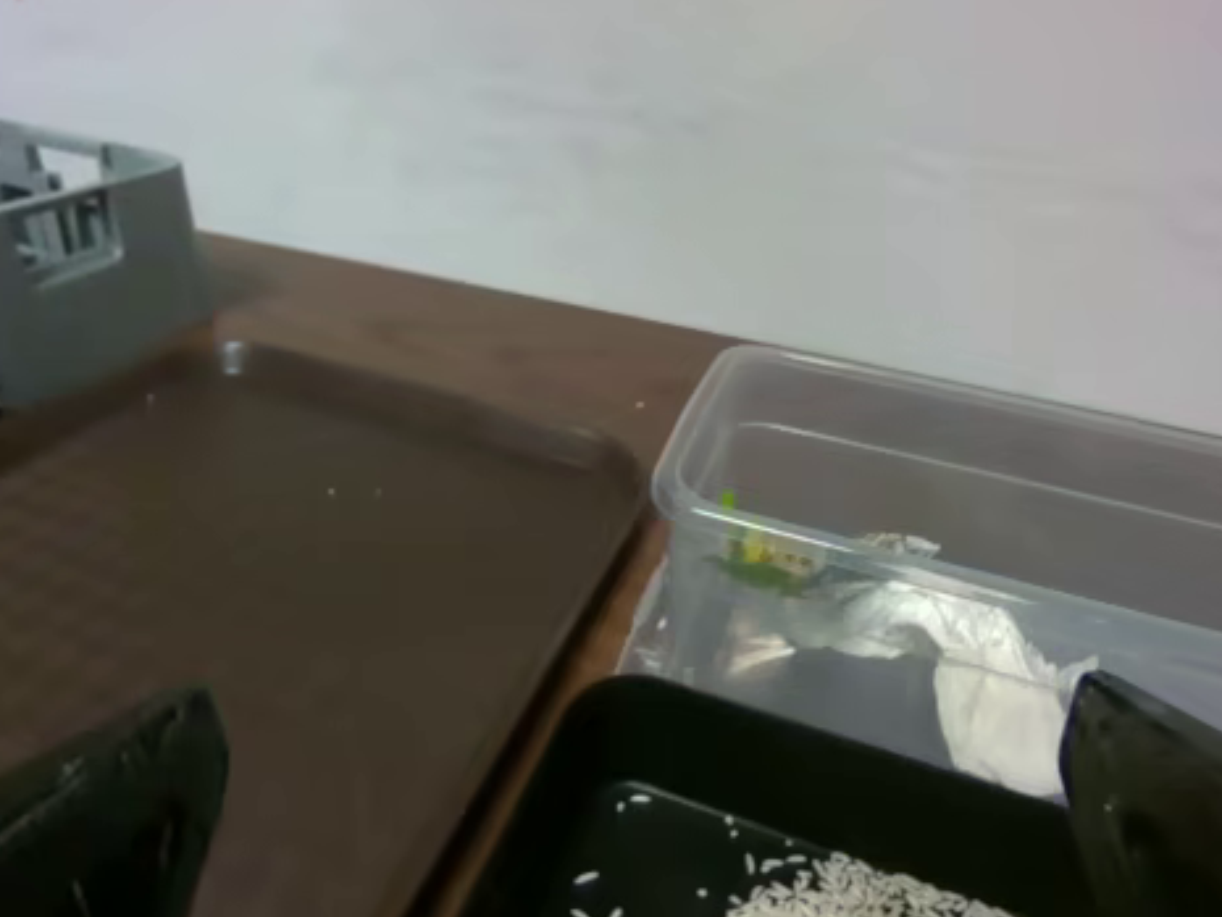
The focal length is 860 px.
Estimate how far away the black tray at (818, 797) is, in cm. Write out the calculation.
Real size ≈ 15.0 cm
Edge pixels: (521, 798), (1039, 798)
Apparent size = 1039 − 521 = 518 px
Distance = focal length × real size ÷ apparent size = 860 × 15.0 ÷ 518 = 24.9 cm
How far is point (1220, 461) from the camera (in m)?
0.323
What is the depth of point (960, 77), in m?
0.503
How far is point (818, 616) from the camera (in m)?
0.278
